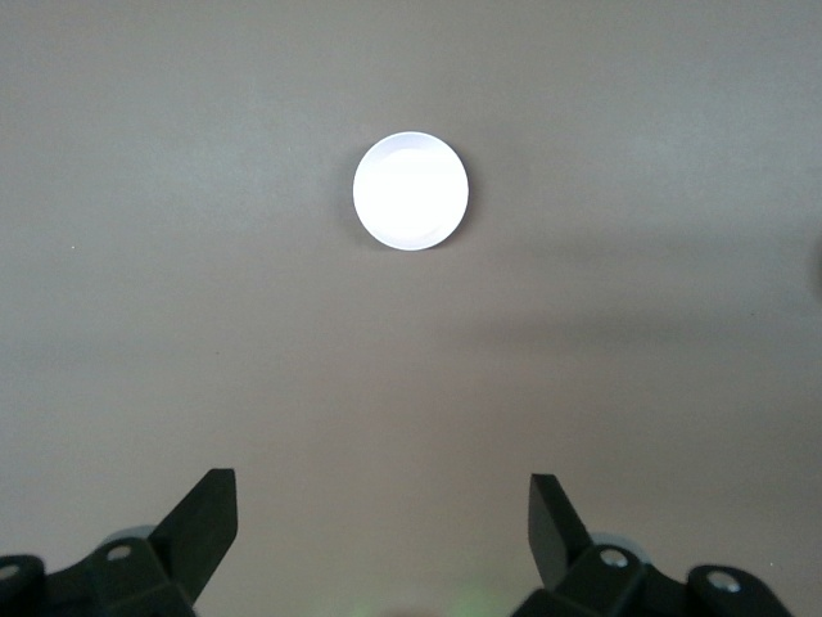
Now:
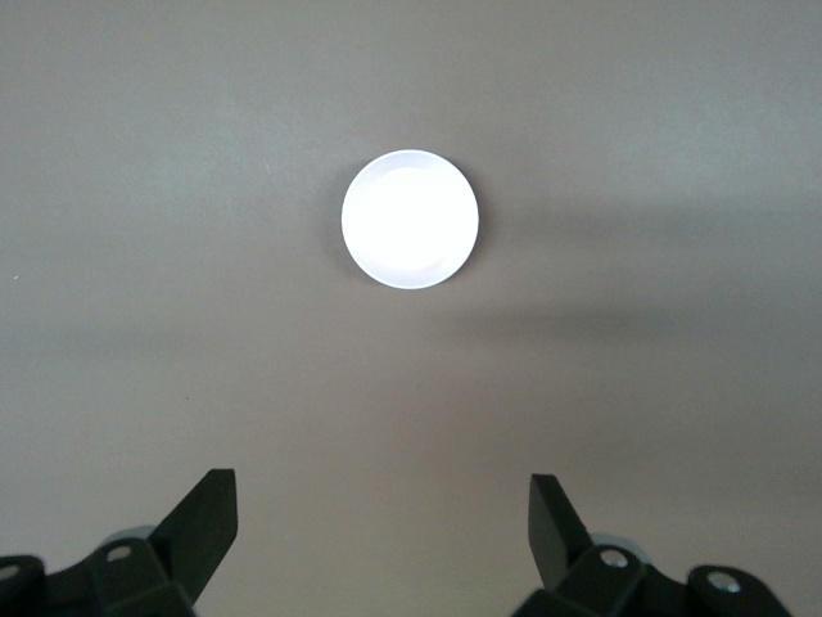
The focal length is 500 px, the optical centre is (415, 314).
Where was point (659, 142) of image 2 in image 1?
[622, 125]
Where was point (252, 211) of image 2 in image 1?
[276, 188]
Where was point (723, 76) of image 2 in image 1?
[675, 69]
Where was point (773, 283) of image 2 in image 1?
[725, 246]
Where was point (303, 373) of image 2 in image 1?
[319, 329]
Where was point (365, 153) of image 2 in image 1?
[372, 137]
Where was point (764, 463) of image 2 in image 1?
[723, 407]
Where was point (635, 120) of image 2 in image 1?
[601, 106]
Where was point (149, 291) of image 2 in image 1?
[186, 258]
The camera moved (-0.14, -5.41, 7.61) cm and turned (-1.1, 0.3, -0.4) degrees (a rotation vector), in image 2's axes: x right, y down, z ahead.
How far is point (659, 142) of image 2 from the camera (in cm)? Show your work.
In image 1: (622, 125)
Lens distortion: small
With the camera's turn undone = (622, 125) rotated by (1.1, -0.3, 0.4) degrees = (622, 116)
Parallax in x = 622 - 659 = -37 px
Pixels from centre = 622 - 415 = 207 px
Depth = (focal length * move right - pixels from centre * move ahead) / parallax = (500 * (-0.14) - 207 * 7.61) / (-37) = (-70 - 1575.27) / (-37) = -1645.27 / (-37) = 44.5 cm
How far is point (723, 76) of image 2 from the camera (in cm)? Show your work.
In image 1: (675, 69)
Lens distortion: small
With the camera's turn undone = (675, 69) rotated by (1.1, -0.3, 0.4) degrees = (676, 60)
Parallax in x = 676 - 723 = -47 px
Pixels from centre = 676 - 415 = 261 px
Depth = (focal length * move right - pixels from centre * move ahead) / parallax = (500 * (-0.14) - 261 * 7.61) / (-47) = (-70 - 1986.21) / (-47) = -2056.21 / (-47) = 43.7 cm
